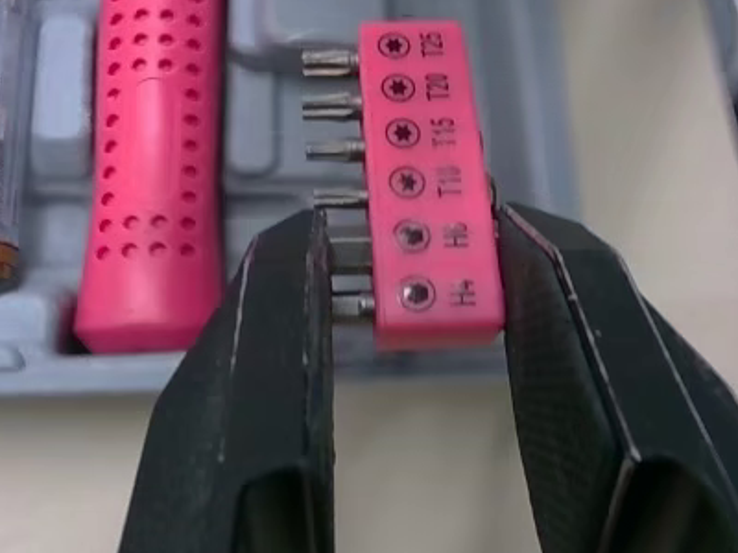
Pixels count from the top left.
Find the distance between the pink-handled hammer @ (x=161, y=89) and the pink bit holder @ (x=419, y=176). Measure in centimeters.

Approximately 4.7 centimetres

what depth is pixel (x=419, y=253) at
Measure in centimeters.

Approximately 9.2 centimetres

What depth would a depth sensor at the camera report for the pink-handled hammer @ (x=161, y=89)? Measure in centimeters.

Approximately 11.5 centimetres

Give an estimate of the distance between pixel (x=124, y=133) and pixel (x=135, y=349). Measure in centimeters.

Approximately 3.4 centimetres

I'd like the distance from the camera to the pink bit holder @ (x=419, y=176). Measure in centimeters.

Approximately 9.6 centimetres

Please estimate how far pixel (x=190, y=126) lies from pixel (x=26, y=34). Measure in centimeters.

Approximately 3.4 centimetres

